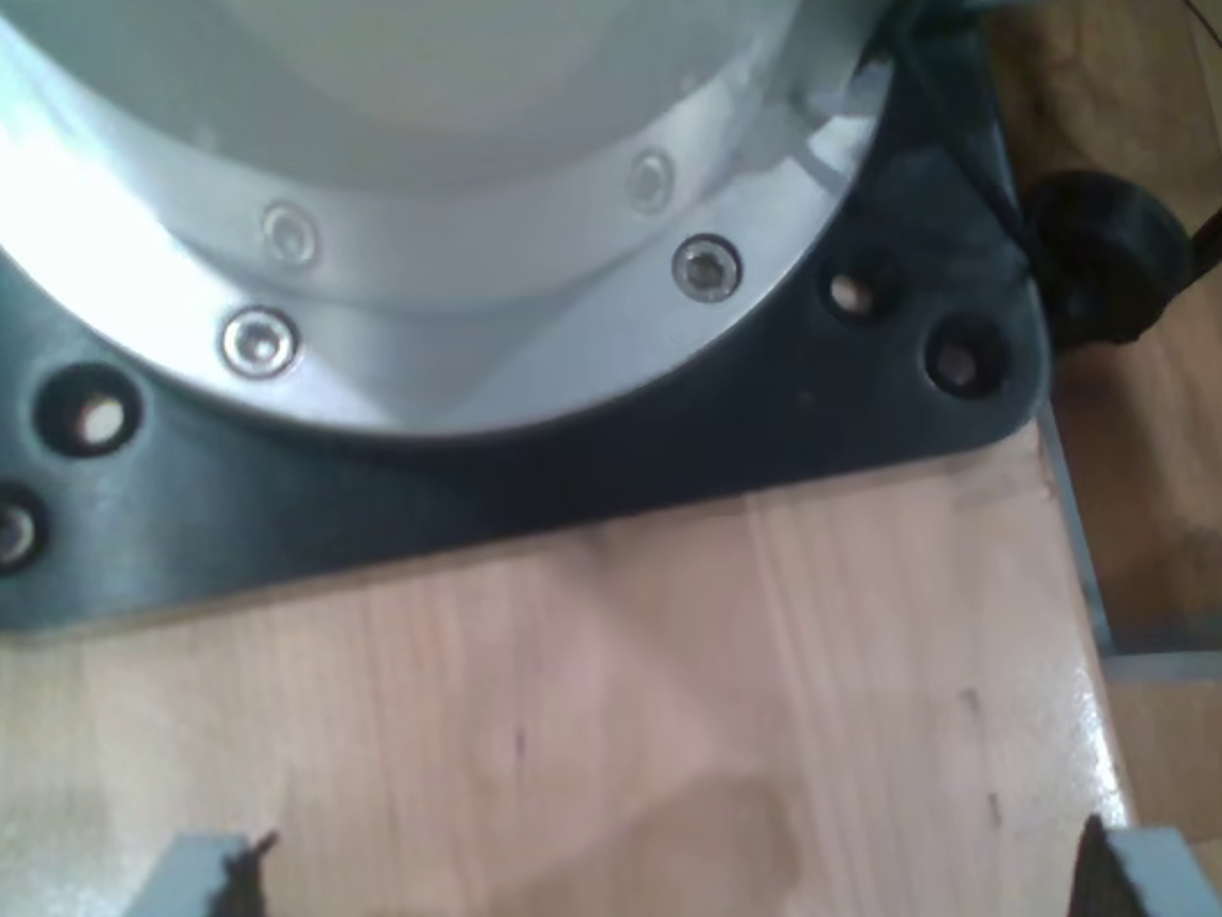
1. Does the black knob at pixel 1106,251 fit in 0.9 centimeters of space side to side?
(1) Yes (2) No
2
